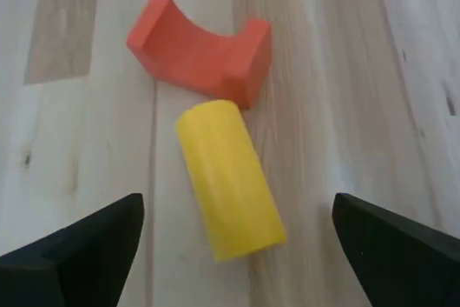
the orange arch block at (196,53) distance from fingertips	75 mm
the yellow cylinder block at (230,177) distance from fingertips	14 mm
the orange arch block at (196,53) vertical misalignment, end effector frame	up 56 mm
